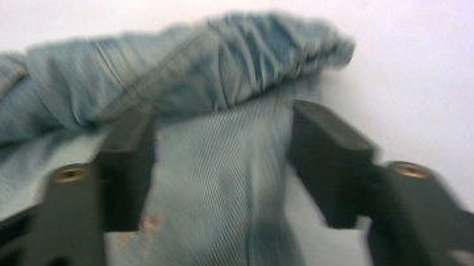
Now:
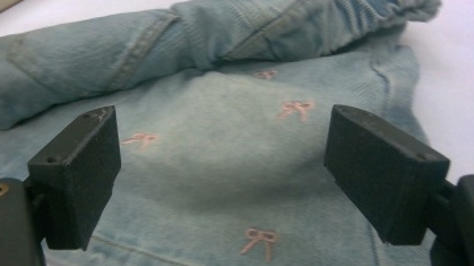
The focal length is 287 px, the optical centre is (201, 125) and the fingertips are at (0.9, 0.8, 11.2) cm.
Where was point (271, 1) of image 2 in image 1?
[144, 50]
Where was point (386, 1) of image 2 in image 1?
[289, 46]
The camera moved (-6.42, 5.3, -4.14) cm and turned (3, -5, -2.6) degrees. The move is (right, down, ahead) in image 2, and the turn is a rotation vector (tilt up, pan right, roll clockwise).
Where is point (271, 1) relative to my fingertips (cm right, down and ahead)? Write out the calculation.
Match in image 1: (144, 50)
Lens distortion: small
With the camera's turn undone = (144, 50) rotated by (-3, 5, 2.6) degrees = (173, 65)
Disparity in x = 173 - 271 = -98 px
Pixels from centre = 173 - 201 = -28 px
Depth = (focal length * move right - pixels from centre * move ahead) / disparity = (287 * (-6.42) - (-28) * (-4.14)) / (-98) = (-1842.54 - 115.92) / (-98) = -1958.46 / (-98) = 20.0 cm
Right of the camera = (x - centre x) * depth / focal length = (271 - 201) * 20.0 / 287 = 4.9 cm
Down from the camera = (y - centre y) * depth / focal length = (1 - 125) * 20.0 / 287 = -8.6 cm
From the fingertips = (right, down, depth) - fingertips = (4.9, -8.6, 20.0) - (0.9, 0.8, 11.2) = (4.0, -9.4, 8.8) cm
Between the fingers? no
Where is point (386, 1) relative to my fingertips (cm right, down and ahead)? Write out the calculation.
Match in image 1: (289, 46)
Lens distortion: small
With the camera's turn undone = (289, 46) rotated by (-3, 5, 2.6) degrees = (319, 64)
Disparity in x = 319 - 386 = -67 px
Pixels from centre = 319 - 201 = 118 px
Depth = (focal length * move right - pixels from centre * move ahead) / disparity = (287 * (-6.42) - 118 * (-4.14)) / (-67) = (-1842.54 - (-488.52)) / (-67) = -1354.02 / (-67) = 20.2 cm
Right of the camera ≈ 13.2 cm
Down from the camera ≈ -8.8 cm
From the fingertips = (right, down, depth) - fingertips = (13.2, -8.8, 20.2) - (0.9, 0.8, 11.2) = (12.3, -9.6, 9.0) cm
Between the fingers? no
